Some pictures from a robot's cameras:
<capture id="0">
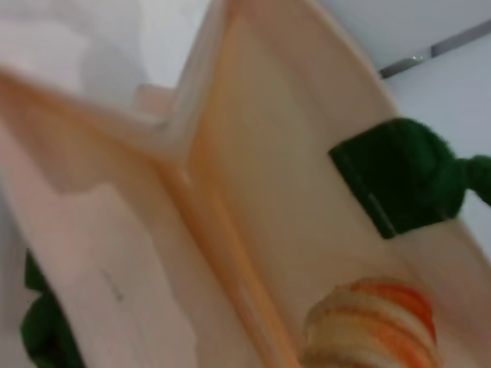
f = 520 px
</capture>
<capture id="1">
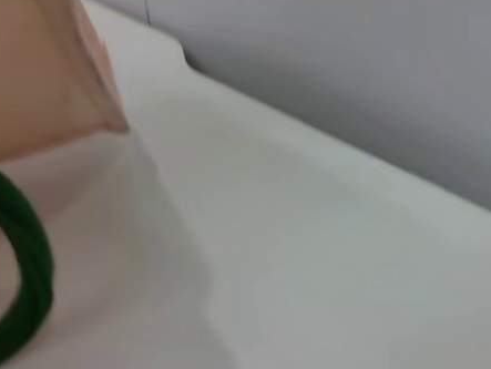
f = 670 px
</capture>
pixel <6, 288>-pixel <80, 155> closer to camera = pixel <6, 288>
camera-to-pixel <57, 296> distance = 386 millimetres
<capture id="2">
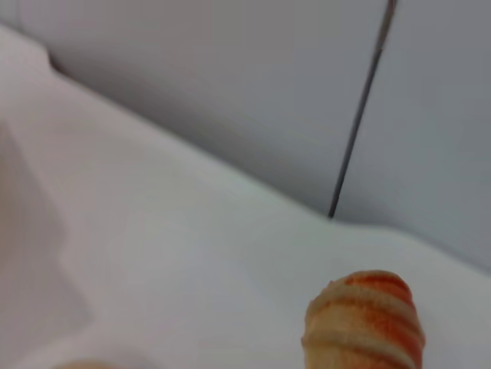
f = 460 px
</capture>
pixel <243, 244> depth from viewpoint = 401 millimetres
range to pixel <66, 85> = 539 millimetres
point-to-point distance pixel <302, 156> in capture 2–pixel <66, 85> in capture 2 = 288 millimetres
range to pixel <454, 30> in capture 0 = 657 millimetres
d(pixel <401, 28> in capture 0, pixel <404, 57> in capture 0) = 51 millimetres
